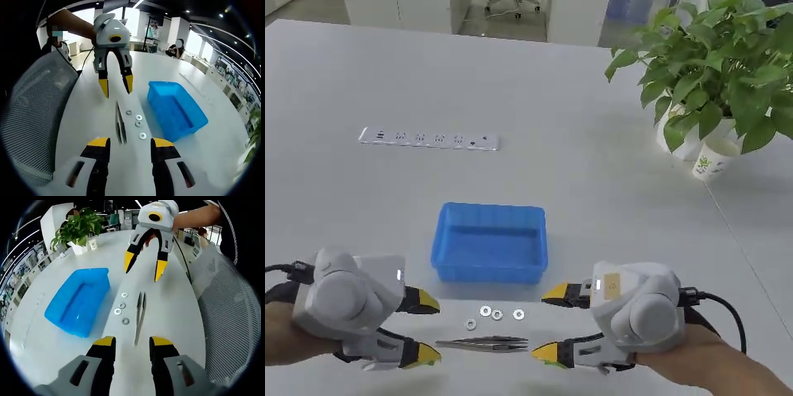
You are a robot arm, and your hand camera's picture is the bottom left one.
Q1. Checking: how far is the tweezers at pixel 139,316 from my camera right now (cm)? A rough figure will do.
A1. 17 centimeters

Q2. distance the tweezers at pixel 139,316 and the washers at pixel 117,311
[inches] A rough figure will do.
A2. 2 inches

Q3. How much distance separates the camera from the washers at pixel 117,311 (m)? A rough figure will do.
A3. 0.18 meters

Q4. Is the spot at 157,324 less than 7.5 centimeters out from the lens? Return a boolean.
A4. false

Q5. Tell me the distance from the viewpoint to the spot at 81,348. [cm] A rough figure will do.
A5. 13 centimeters

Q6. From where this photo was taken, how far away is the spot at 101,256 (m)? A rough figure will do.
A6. 0.38 meters

